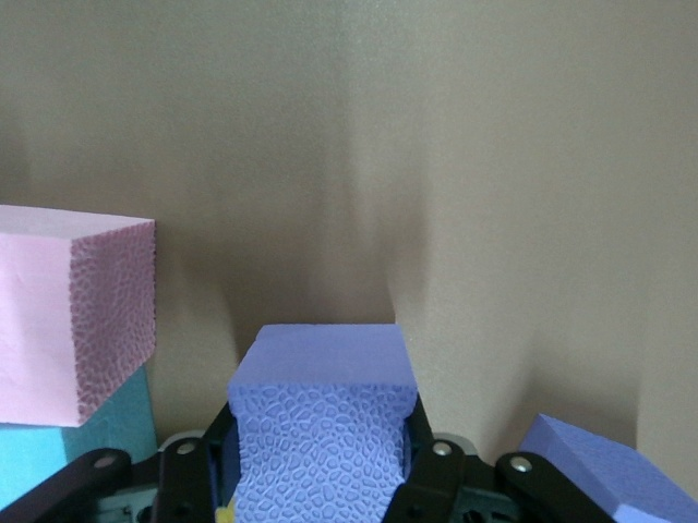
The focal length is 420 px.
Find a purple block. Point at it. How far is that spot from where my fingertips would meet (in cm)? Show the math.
Where the fingertips would meet: pixel (325, 425), depth ≈ 16.4 cm
Purple block: pixel (323, 394), depth ≈ 13.3 cm
Ahead = object depth − fingertip depth = 13.3 − 16.4 = -3.1 cm
Right of the fingertips ≈ 0.1 cm
Down from the fingertips ≈ -2.2 cm
Distance = √(ahead² + right² + down²) = √((-3.1)² + 0.1² + (-2.2)²) = 3.8 cm
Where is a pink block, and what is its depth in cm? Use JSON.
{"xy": [76, 269], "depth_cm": 12.4}
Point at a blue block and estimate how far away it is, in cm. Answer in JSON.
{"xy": [35, 452], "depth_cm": 13.0}
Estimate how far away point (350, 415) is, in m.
0.134
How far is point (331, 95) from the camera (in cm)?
17.0
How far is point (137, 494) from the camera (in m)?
0.104
